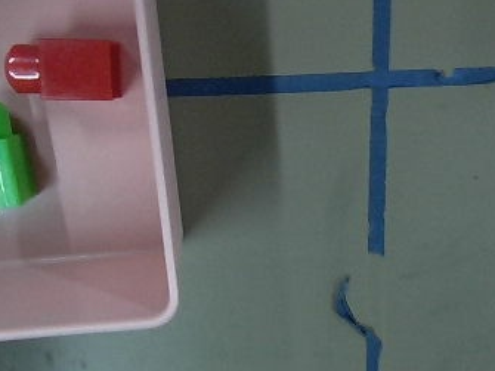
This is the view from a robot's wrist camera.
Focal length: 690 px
1. More than 2 inches wide: is that true of the red block at <58, 68>?
No.
2. What's the camera depth reading for the red block at <58, 68> in inches? A rough figure will do.
14 inches.
